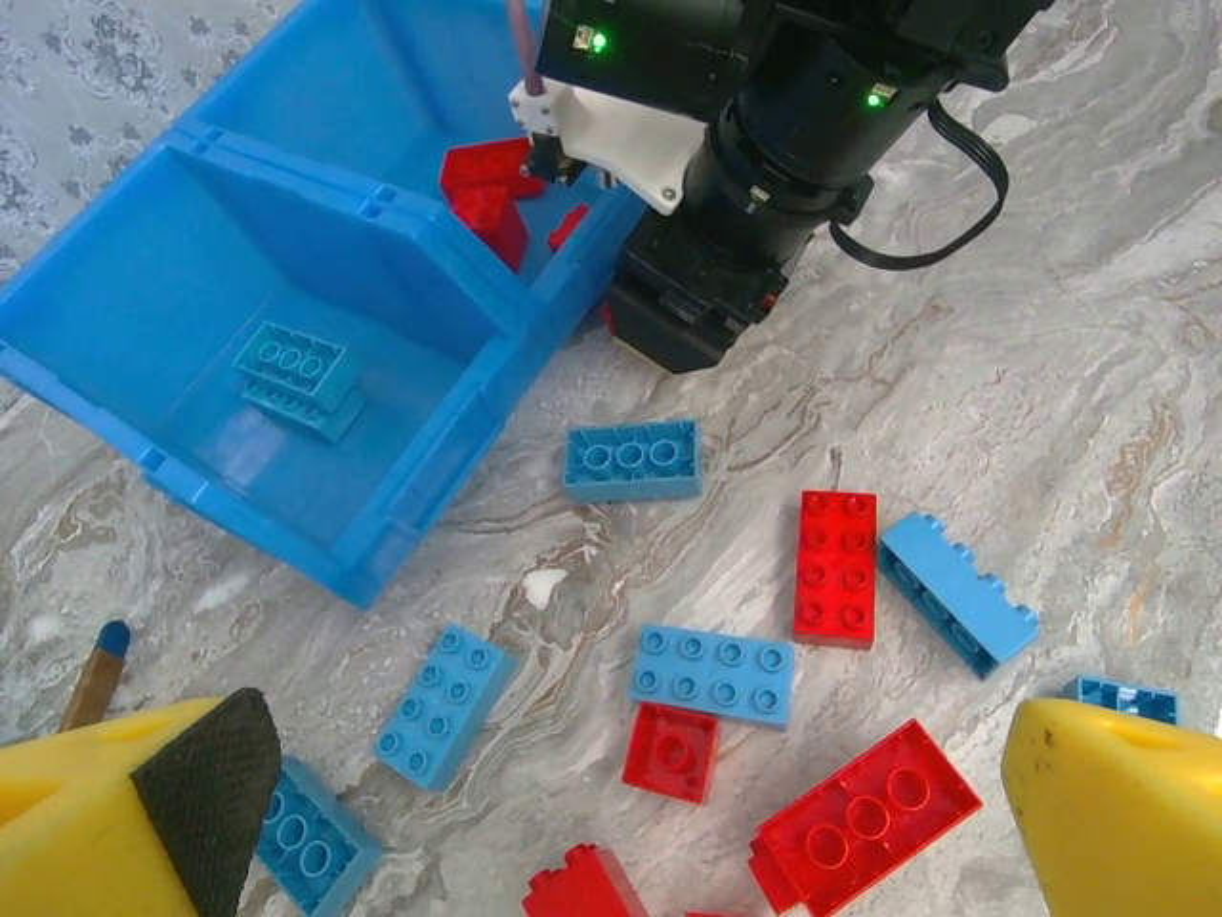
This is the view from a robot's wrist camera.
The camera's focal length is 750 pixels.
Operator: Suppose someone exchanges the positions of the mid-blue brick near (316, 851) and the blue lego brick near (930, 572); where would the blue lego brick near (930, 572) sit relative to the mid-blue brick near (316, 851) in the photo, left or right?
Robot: left
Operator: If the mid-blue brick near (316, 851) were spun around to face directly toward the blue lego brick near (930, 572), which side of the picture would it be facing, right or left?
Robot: right
